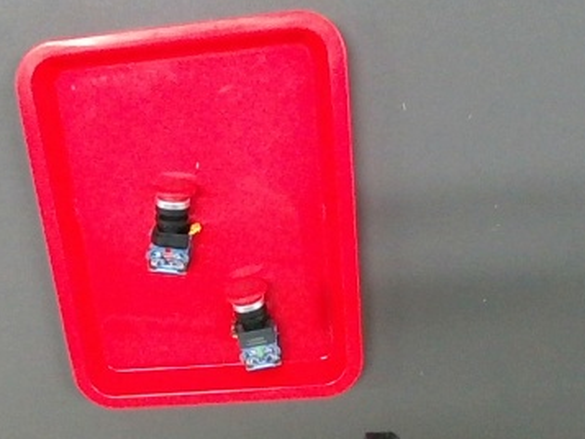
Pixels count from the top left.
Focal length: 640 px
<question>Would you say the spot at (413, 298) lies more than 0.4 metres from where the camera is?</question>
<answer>Yes</answer>
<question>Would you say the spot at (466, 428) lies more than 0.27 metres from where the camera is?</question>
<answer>Yes</answer>
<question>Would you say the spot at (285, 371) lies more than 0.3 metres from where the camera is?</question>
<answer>Yes</answer>
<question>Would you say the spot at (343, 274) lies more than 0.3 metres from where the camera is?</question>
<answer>Yes</answer>
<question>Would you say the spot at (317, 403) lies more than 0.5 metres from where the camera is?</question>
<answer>Yes</answer>
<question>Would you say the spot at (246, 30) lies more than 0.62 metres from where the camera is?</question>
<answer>No</answer>
